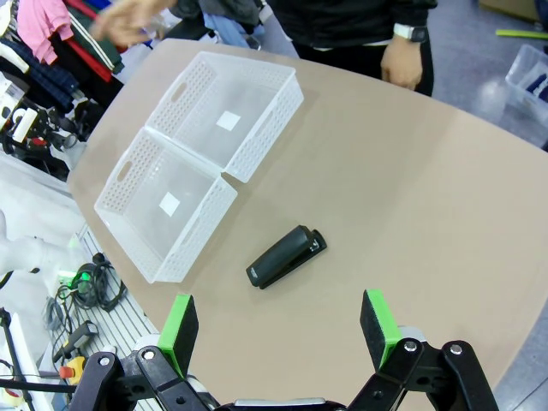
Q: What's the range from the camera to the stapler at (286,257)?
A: 42.2 cm.
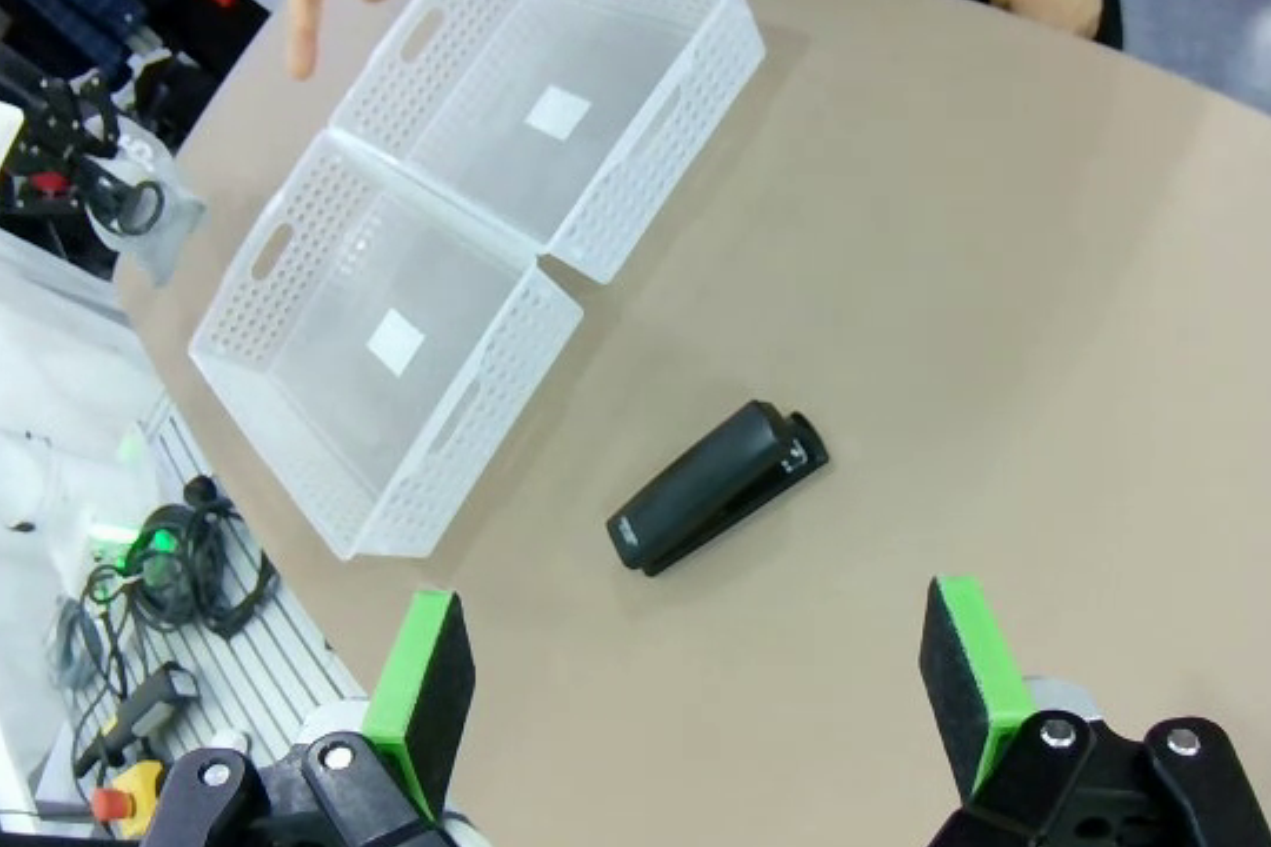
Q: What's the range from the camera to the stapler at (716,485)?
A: 42.1 cm.
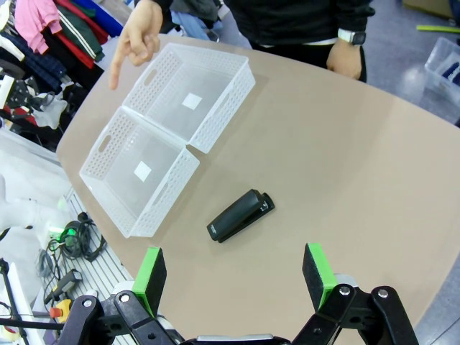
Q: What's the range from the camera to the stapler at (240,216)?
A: 42.2 cm.
